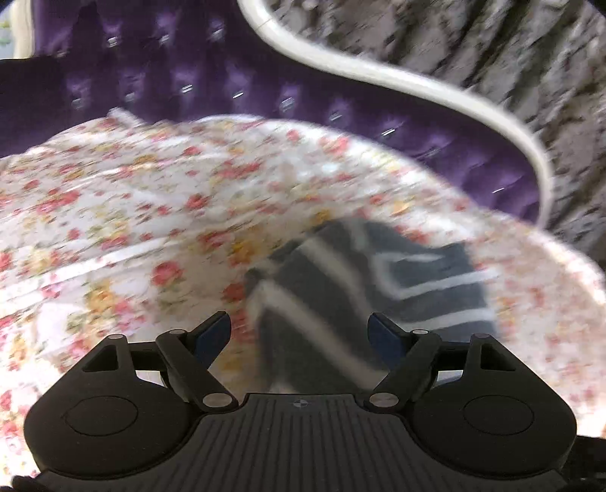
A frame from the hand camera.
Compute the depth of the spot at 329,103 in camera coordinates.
440 millimetres

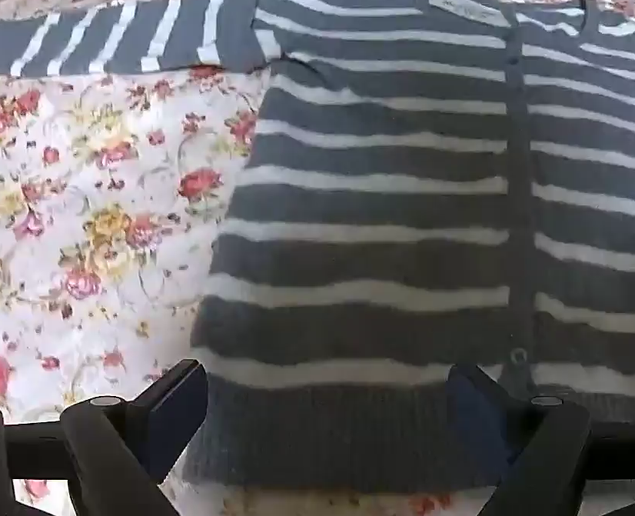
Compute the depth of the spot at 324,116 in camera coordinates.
334 millimetres

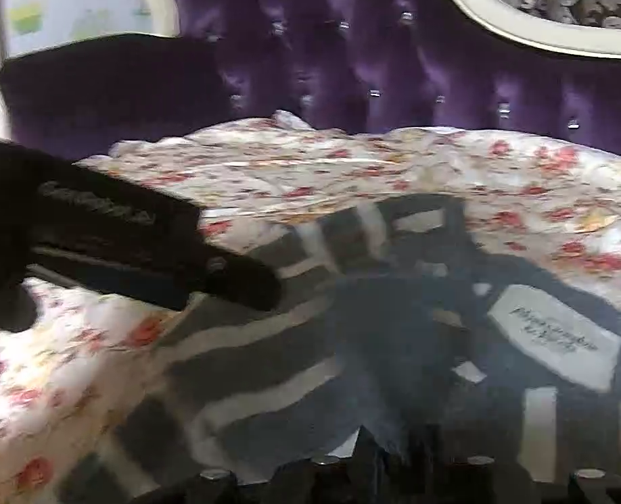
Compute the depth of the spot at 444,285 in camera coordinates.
259 millimetres

